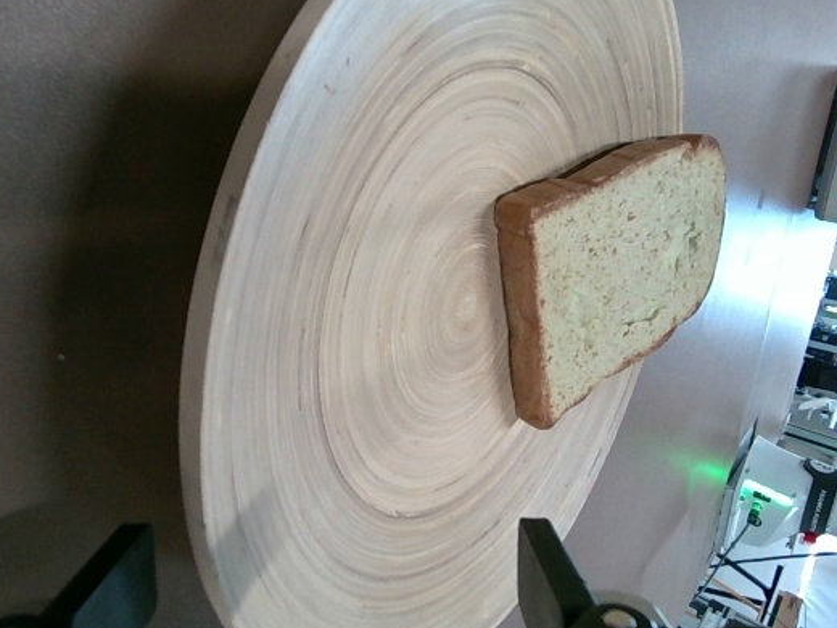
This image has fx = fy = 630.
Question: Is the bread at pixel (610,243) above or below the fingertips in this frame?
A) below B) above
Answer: B)

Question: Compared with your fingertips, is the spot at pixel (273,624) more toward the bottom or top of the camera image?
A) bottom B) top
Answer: A)

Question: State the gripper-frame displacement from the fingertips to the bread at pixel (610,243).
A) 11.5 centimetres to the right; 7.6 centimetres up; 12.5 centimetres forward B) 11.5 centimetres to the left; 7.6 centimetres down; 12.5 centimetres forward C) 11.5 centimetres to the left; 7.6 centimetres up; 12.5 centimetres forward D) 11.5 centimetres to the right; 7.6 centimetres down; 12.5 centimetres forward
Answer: A)

